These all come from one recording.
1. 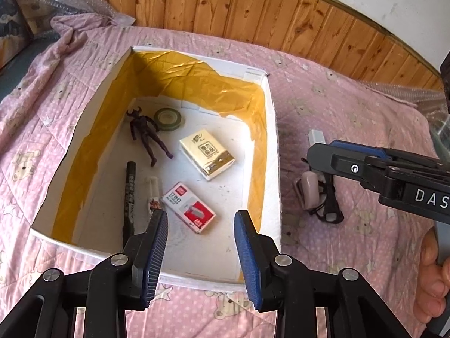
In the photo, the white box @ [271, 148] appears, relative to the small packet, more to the right.
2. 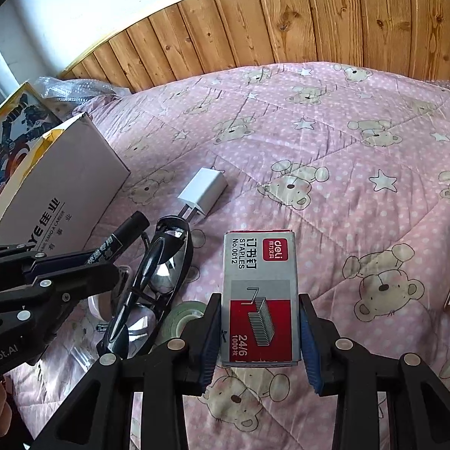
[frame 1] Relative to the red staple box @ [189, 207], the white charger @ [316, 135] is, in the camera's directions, 246 millimetres to the right, 109 millimetres up and 113 millimetres forward.
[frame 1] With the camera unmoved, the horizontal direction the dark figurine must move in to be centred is right.
